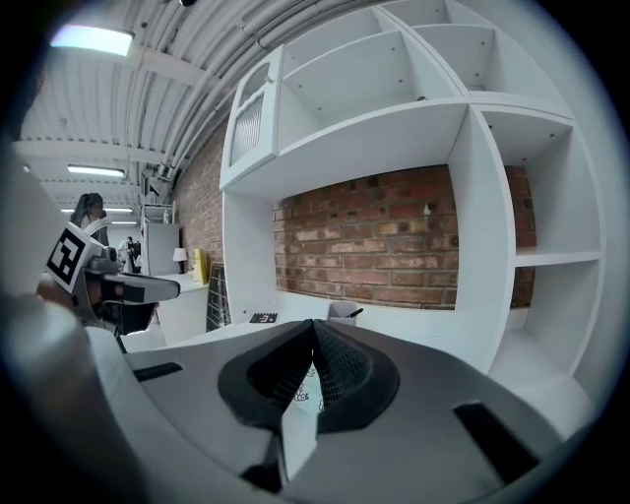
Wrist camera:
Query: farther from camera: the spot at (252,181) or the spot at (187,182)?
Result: That would be the spot at (187,182).
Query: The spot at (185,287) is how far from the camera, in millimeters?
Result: It's 1020 mm away.
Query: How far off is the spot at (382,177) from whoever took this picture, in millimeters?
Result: 480 mm or so.
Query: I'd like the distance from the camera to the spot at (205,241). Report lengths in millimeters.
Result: Looks like 1345 mm.
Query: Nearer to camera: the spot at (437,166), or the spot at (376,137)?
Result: Closer: the spot at (376,137)
